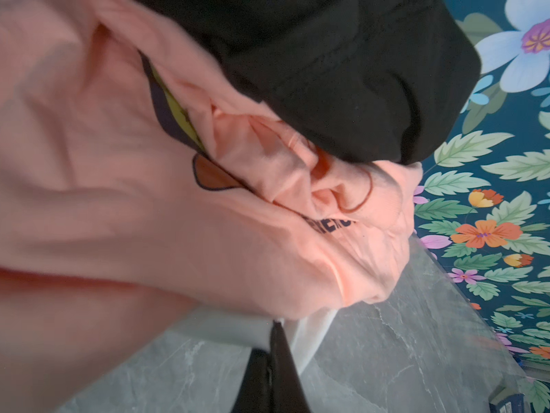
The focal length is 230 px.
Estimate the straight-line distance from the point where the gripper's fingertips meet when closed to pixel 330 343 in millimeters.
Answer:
150

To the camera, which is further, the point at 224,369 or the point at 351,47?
the point at 224,369

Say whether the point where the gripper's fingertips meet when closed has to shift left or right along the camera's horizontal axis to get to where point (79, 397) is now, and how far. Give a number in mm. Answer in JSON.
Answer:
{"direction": "left", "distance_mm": 93}

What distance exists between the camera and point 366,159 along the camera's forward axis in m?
0.134

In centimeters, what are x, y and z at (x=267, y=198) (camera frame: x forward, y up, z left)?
(12.8, 0.4, 0.5)

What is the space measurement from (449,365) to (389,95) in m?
0.432

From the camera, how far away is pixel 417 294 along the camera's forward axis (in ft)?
1.130

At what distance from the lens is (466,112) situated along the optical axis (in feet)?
0.816

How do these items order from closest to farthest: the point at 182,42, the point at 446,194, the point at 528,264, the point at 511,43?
1. the point at 182,42
2. the point at 511,43
3. the point at 446,194
4. the point at 528,264

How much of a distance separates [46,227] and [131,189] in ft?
0.113

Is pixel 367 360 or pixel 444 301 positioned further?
pixel 444 301

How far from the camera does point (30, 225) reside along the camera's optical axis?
0.304 ft

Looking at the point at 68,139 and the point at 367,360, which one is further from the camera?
the point at 367,360

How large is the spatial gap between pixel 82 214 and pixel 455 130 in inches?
13.76

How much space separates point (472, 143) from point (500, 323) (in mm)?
534

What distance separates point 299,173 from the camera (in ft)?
0.407

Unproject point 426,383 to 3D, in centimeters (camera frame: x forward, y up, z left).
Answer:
(30.7, -22.2, -20.3)

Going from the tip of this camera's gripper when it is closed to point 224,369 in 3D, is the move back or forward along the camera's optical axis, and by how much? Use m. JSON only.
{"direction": "forward", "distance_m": 0.059}

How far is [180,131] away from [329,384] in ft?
0.743

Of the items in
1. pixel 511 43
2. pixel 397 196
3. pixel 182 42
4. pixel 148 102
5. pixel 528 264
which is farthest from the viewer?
pixel 528 264

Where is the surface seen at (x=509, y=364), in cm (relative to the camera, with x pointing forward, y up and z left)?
(54.8, -35.3, -56.1)

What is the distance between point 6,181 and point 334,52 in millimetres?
143

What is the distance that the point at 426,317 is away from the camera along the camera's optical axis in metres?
0.346

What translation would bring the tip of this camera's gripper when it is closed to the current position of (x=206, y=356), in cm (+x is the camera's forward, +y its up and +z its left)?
(5.4, -3.9, 4.3)

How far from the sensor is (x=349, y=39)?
0.104 metres

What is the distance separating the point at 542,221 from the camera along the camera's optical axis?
12.45 inches

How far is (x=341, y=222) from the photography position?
157mm
